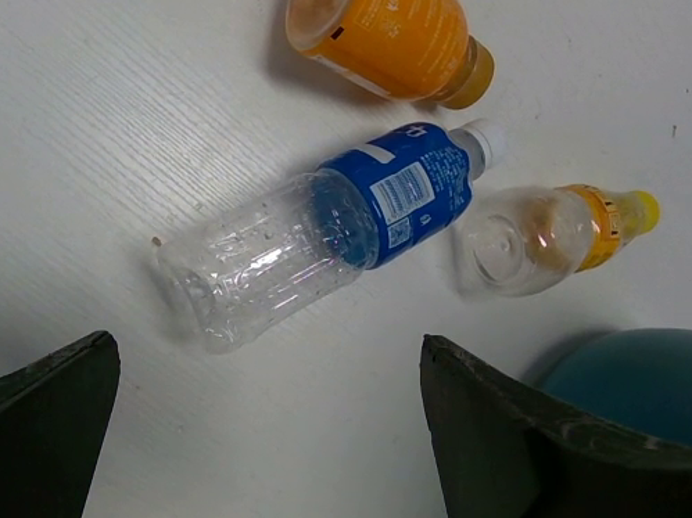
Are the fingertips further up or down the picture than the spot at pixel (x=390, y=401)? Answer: up
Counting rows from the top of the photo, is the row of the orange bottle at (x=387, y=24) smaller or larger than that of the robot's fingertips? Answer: smaller
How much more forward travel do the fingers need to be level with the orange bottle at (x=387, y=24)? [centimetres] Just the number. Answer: 17.4
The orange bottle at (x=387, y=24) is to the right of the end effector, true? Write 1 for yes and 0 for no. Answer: 1
